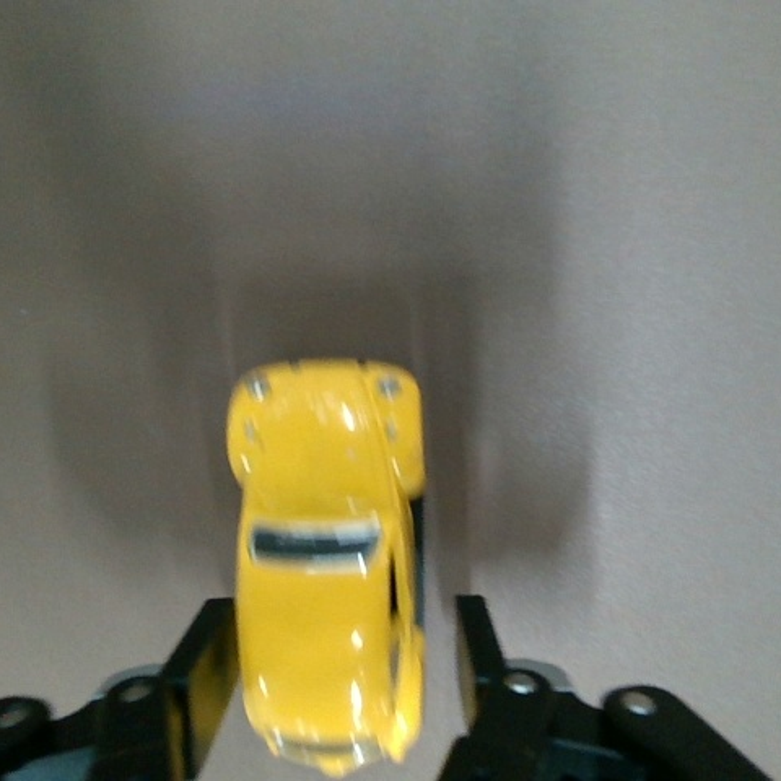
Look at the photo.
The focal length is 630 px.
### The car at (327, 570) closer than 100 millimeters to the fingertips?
Yes

